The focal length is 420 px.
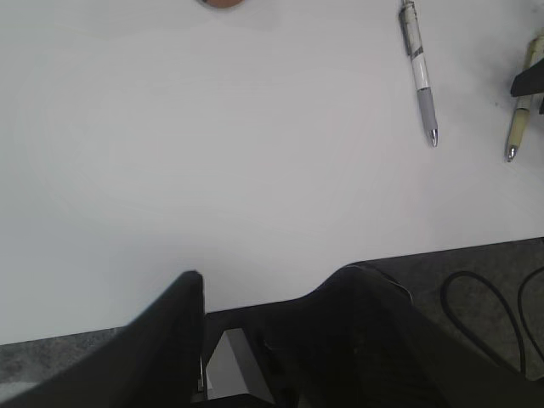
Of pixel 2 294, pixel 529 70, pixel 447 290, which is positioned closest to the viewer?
pixel 2 294

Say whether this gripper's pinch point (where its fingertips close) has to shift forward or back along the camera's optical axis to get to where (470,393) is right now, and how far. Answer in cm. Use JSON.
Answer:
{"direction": "back", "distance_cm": 5.7}

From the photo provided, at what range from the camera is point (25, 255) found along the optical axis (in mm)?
314

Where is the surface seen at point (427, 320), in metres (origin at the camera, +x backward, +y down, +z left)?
(-0.088, 0.027, -0.032)

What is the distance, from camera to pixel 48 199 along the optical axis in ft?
1.05

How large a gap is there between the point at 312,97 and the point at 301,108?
0.049 ft

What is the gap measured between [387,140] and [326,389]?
0.41 metres

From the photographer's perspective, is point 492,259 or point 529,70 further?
point 492,259

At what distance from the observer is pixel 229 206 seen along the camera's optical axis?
35.2 centimetres

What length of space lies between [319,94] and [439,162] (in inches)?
5.26

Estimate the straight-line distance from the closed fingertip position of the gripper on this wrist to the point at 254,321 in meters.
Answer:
0.82

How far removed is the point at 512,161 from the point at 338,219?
19.3 centimetres

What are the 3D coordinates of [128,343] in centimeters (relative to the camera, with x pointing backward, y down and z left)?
(-8.1, 2.9, 2.7)

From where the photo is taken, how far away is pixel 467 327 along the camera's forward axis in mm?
1247

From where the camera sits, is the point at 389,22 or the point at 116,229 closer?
the point at 116,229

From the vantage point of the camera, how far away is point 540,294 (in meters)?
1.31

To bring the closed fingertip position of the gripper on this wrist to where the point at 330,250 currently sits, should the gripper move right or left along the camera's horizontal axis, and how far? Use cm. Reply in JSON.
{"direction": "right", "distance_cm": 4.9}

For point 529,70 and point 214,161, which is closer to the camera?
point 214,161

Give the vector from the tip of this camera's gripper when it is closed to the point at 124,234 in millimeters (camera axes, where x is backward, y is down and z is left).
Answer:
(-210, 3, 119)

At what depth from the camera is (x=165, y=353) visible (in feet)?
0.27

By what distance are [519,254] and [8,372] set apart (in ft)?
4.66

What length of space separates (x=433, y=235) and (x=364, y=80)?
15.9 centimetres

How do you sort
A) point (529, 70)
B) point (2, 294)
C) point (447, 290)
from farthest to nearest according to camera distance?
point (447, 290) > point (529, 70) > point (2, 294)

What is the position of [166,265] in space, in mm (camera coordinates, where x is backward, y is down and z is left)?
(-337, 61, 85)

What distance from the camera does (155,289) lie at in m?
0.33

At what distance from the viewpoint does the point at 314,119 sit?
14.74 inches

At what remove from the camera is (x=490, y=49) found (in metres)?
0.42
